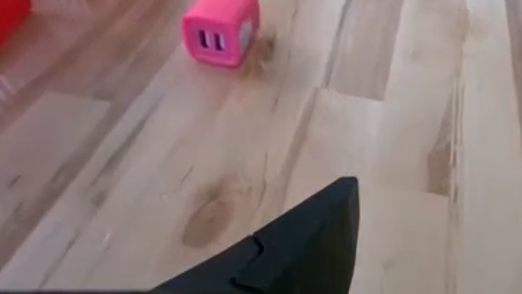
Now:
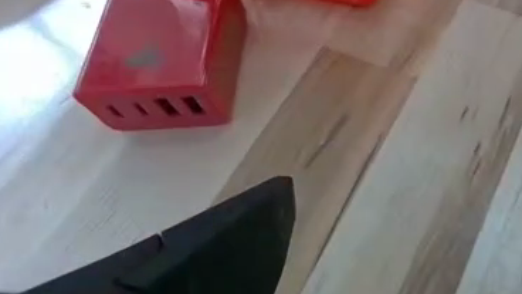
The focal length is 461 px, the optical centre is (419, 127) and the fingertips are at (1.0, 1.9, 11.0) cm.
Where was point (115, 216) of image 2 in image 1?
out of view
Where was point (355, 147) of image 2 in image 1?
out of view
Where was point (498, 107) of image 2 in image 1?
[51, 171]
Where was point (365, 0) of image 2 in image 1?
out of view
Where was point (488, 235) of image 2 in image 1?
[9, 270]
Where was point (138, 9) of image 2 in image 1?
out of view
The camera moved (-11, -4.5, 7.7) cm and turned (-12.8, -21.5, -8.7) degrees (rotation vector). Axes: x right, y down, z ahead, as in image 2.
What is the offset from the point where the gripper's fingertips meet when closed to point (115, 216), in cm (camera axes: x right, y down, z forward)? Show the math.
Same point in image 1: out of view, so can't triangulate
Depth ≈ 16.0 cm
Right of the camera = (x - centre x) * depth / focal length = (115 - 419) * 16.0 / 461 = -10.6 cm
Down from the camera = (y - centre y) * depth / focal length = (216 - 127) * 16.0 / 461 = 3.1 cm
Offset = (right, down, depth) - fingertips = (-10.6, 3.1, 16.0) - (1.0, 1.9, 11.0) = (-11.6, 1.2, 5.0) cm
Between the fingers? no
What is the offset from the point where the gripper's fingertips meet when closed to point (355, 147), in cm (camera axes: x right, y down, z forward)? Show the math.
Same point in image 1: out of view, so can't triangulate
Depth ≈ 17.2 cm
Right of the camera = (x - centre x) * depth / focal length = (355 - 419) * 17.2 / 461 = -2.4 cm
Down from the camera = (y - centre y) * depth / focal length = (147 - 127) * 17.2 / 461 = 0.7 cm
Offset = (right, down, depth) - fingertips = (-2.4, 0.7, 17.2) - (1.0, 1.9, 11.0) = (-3.4, -1.2, 6.2) cm
Between the fingers? no
